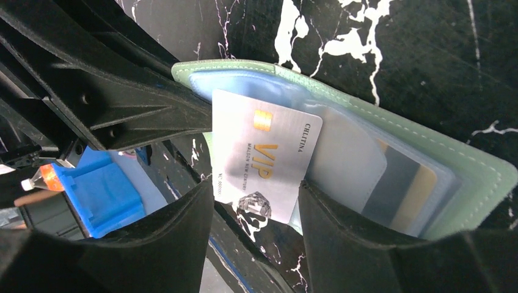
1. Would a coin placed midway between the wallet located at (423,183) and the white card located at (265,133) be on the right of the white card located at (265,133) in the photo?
Yes
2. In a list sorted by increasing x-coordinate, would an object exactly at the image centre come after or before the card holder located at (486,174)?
Before
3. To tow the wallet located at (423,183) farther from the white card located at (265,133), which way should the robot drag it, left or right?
Right
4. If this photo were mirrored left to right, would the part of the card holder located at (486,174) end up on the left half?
Yes
